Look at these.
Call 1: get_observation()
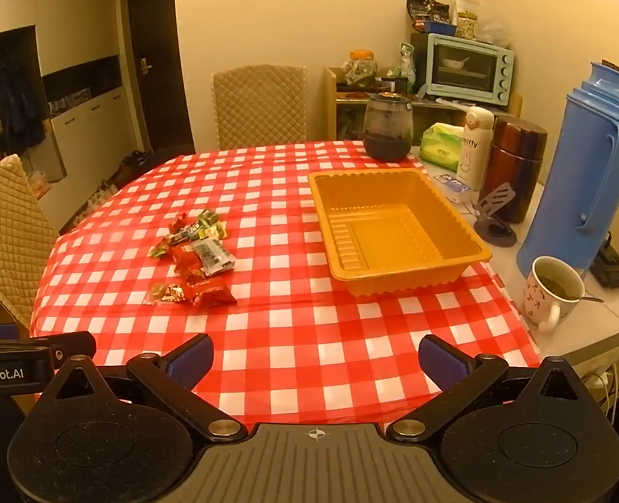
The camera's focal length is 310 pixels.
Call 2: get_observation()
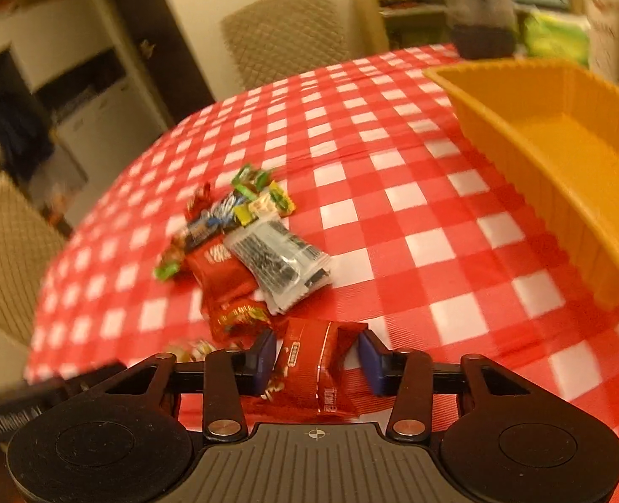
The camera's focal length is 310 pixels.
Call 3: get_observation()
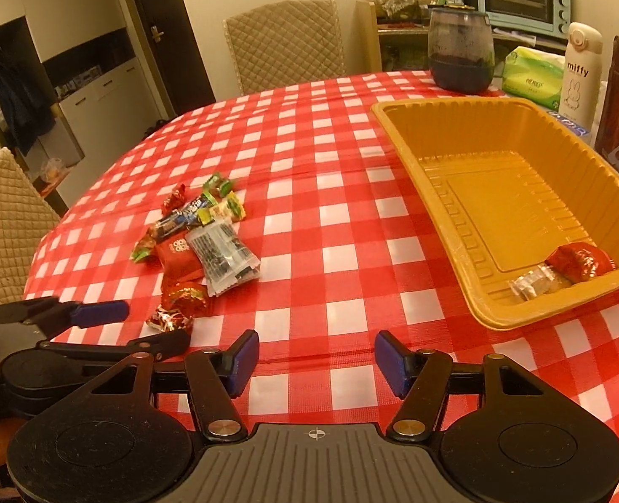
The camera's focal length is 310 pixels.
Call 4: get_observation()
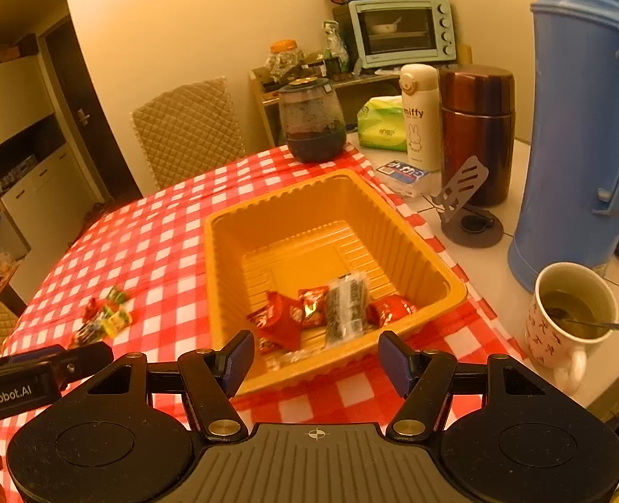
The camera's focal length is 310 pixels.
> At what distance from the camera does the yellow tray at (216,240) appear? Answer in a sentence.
The yellow tray at (216,240) sits 37.9 cm from the camera.
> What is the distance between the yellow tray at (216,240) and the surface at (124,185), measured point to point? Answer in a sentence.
Taking depth into account, the yellow tray at (216,240) and the surface at (124,185) are 319.4 cm apart.
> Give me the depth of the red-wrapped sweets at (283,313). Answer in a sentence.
Measured from the camera, the red-wrapped sweets at (283,313) is 29.7 cm away.
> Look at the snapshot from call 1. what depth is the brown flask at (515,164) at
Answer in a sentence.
The distance from the camera to the brown flask at (515,164) is 46.7 cm.
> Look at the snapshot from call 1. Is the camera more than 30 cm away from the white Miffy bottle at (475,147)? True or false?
True
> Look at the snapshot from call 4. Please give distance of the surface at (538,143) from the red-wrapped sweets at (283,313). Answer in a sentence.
The straight-line distance between the surface at (538,143) and the red-wrapped sweets at (283,313) is 29.6 cm.
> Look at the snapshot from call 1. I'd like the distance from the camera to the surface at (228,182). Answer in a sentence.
The surface at (228,182) is at a depth of 68.2 cm.
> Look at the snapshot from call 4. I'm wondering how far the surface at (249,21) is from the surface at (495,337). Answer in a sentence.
A straight line from the surface at (495,337) to the surface at (249,21) would be 145.7 cm long.
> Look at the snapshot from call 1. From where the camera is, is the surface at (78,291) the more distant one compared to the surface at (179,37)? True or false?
False
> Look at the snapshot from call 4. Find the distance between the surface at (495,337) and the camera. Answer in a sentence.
Measured from the camera, the surface at (495,337) is 25.1 cm away.
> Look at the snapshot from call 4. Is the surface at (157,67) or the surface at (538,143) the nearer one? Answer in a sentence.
Checking the surface at (157,67) against the surface at (538,143), the one with less depth is the surface at (538,143).
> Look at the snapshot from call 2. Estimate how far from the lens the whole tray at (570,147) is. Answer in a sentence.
The estimated depth of the whole tray at (570,147) from the camera is 21.6 cm.
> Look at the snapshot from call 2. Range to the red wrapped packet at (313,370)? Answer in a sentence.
The z-distance from the camera to the red wrapped packet at (313,370) is 11.6 cm.
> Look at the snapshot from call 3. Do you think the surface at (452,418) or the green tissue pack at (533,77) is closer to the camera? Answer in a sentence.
Of the surface at (452,418) and the green tissue pack at (533,77), nearest the camera position is the surface at (452,418).
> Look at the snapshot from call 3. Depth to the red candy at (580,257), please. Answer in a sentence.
Along the camera's viewing axis, the red candy at (580,257) is 16.9 cm out.
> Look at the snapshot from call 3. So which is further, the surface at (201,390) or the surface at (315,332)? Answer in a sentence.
Between the surface at (201,390) and the surface at (315,332), the one lying at greater depth is the surface at (315,332).
